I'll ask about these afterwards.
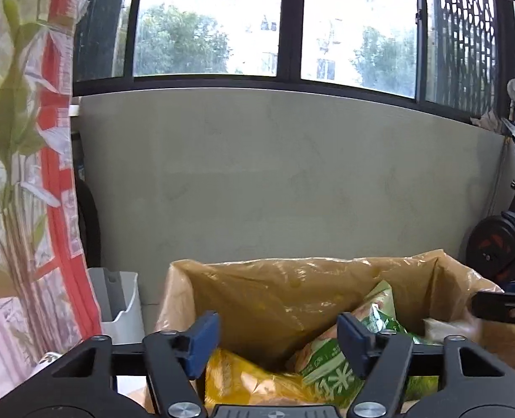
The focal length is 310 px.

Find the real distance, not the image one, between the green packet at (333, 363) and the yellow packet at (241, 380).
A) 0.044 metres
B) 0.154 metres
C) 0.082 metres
C)
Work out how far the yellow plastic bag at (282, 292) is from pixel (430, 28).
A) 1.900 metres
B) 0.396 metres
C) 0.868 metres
A)
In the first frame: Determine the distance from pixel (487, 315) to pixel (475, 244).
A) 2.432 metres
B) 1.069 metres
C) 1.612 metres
C)
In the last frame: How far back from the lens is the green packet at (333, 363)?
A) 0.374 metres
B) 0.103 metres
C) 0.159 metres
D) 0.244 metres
D)
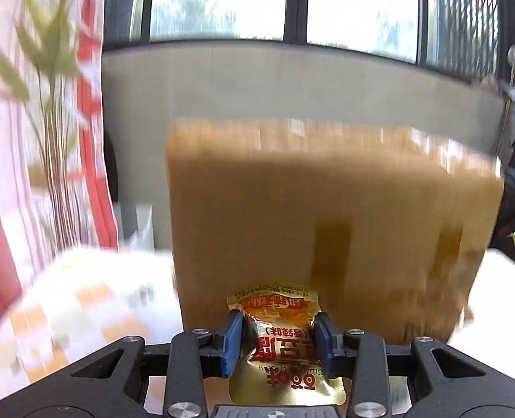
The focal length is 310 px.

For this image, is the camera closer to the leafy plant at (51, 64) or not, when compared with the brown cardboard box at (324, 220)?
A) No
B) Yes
A)
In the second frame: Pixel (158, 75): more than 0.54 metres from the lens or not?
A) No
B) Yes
B)
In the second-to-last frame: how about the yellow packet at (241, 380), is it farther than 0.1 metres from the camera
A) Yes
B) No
A)
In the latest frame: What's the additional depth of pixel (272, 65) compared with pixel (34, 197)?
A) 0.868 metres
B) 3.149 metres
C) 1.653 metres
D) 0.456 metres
A)
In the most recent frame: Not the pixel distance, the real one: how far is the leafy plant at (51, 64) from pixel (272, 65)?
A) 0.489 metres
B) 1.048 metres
B)
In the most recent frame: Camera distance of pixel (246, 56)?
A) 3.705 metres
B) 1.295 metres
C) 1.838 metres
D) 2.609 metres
B)
